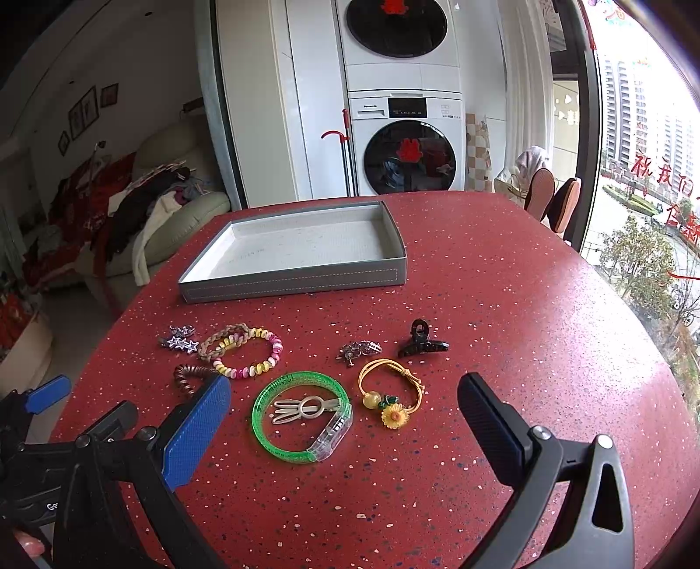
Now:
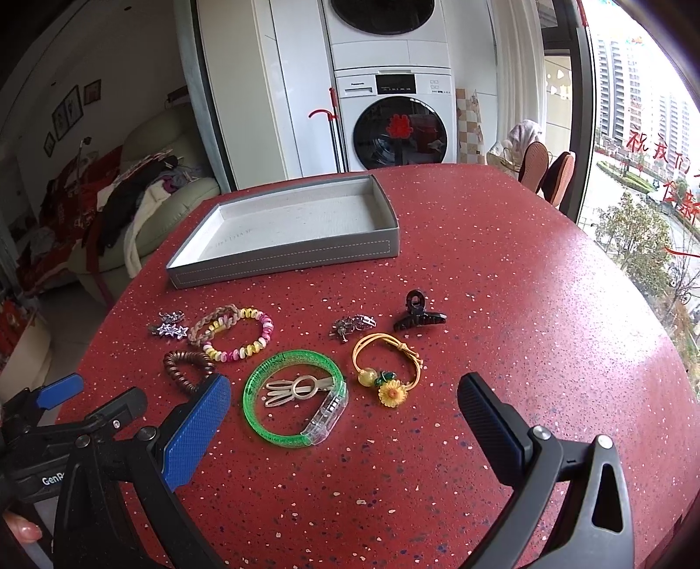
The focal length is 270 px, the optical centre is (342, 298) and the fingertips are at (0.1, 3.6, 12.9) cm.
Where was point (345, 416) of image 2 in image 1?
[349, 436]
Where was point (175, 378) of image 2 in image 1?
[184, 391]
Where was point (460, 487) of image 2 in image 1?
[455, 505]
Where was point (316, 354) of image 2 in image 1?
[323, 376]
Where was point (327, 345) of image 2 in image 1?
[333, 368]
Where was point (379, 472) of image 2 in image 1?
[379, 488]
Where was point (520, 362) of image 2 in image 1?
[517, 389]
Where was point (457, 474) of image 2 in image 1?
[453, 493]
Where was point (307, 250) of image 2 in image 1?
[318, 274]
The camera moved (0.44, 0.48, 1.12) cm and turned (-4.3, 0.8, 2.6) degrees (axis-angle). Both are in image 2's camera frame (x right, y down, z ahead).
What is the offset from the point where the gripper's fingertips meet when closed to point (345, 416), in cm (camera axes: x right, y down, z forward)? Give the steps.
Match in image 1: (349, 436)
Lens distortion: small
Without the rotation = (349, 436) rotated by (4.3, -0.8, -2.6) degrees = (351, 411)
Shift in x = 351 - 345 = 6 px, too small to triangulate
Depth ~ 17.0 cm
Right of the camera ~ 0.2 cm
Down from the camera ~ 8.0 cm
From the fingertips = (right, down, depth) - fingertips = (0.2, 8.0, 17.0) - (0.1, 3.6, 12.9) = (0.1, 4.4, 4.1) cm
If I closed now, would that point be between the fingertips? no
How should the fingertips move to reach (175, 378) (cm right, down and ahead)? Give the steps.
Match in image 1: (184, 391)
Lens distortion: too large to triangulate
Depth ~ 19.0 cm
Right of the camera ~ -14.2 cm
Down from the camera ~ 6.8 cm
From the fingertips = (right, down, depth) - fingertips = (-14.2, 6.8, 19.0) - (0.1, 3.6, 12.9) = (-14.3, 3.2, 6.1) cm
If I closed now, would that point be between the fingertips? no
